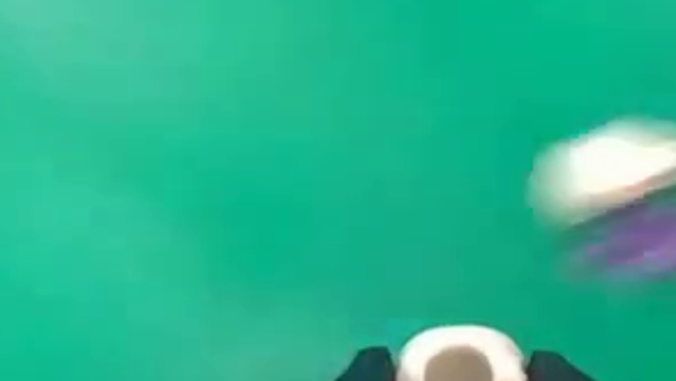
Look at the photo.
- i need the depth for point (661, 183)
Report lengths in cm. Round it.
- 20 cm
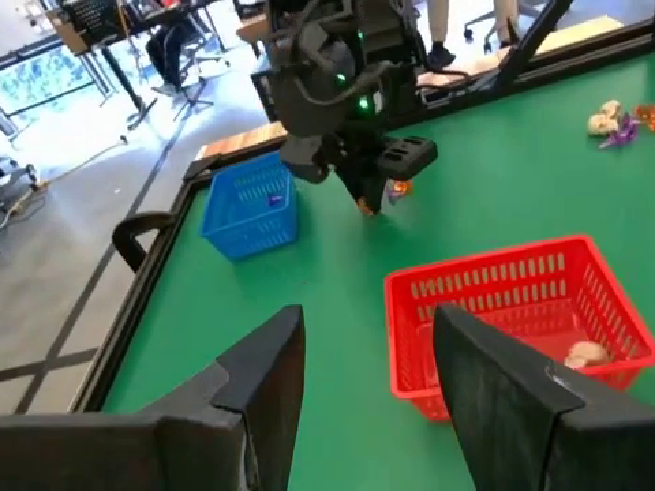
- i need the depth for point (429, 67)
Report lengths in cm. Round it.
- 63 cm
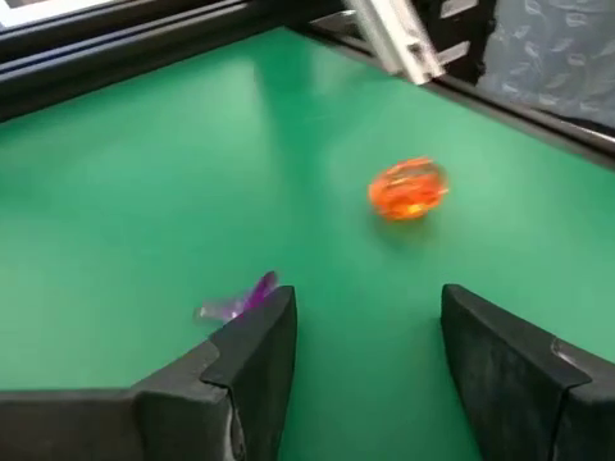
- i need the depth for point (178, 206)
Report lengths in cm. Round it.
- 15 cm
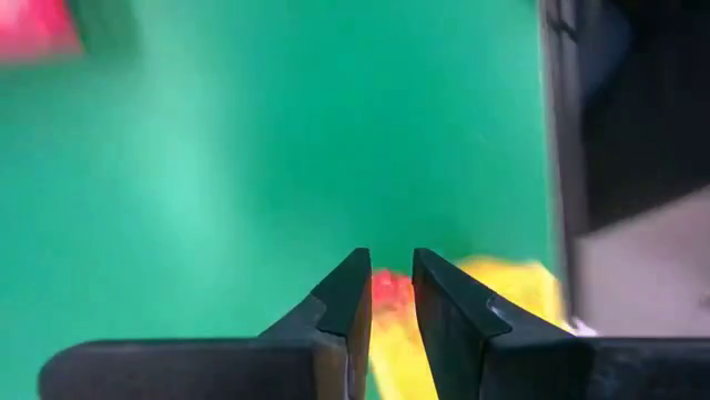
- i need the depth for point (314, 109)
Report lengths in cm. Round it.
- 23 cm
